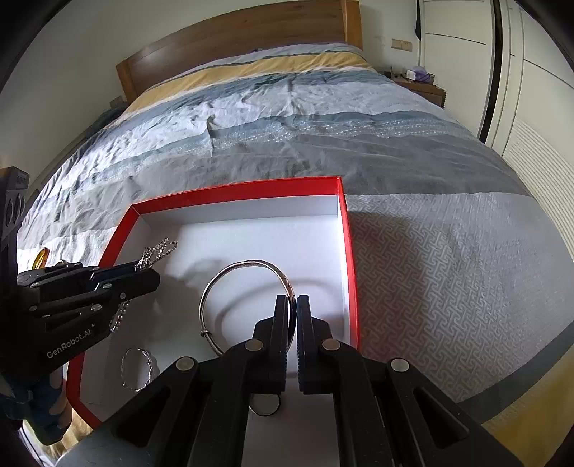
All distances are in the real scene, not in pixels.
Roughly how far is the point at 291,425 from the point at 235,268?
11.1 cm

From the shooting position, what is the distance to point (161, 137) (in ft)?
1.441

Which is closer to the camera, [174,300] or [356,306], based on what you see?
[356,306]

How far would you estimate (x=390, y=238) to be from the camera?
0.520 feet

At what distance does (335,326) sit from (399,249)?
75mm

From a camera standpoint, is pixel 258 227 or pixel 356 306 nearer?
pixel 356 306

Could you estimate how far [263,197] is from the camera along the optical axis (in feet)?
0.548

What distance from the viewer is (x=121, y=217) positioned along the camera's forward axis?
233 mm

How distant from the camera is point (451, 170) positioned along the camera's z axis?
0.210 meters

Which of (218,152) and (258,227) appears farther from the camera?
(218,152)

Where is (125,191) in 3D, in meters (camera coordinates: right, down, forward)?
(-0.275, -0.088, 0.281)

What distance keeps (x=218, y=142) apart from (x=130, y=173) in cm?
19.4

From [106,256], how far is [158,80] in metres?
1.783

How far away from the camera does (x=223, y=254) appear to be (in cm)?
16.9

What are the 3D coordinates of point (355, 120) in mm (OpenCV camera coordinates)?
(108, -210, 324)

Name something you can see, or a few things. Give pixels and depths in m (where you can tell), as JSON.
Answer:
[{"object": "wooden headboard", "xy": [233, 40]}, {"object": "bedside table", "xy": [420, 86], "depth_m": 0.942}, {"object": "bed", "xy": [431, 252], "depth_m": 0.146}, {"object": "thin twisted bracelet", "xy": [136, 370]}, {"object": "silver bangle", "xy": [251, 263]}]

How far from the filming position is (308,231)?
0.169 meters

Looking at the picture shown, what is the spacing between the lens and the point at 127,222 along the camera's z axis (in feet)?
0.570
